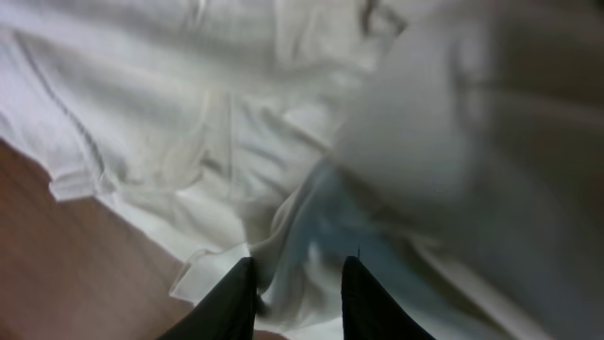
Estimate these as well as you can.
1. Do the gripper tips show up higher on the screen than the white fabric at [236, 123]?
no
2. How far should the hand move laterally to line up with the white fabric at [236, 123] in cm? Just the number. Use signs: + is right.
-2.6
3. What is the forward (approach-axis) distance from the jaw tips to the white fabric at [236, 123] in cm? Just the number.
5.1
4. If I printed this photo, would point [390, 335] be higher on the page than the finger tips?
no
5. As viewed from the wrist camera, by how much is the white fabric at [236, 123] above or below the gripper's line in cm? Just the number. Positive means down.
-3.6
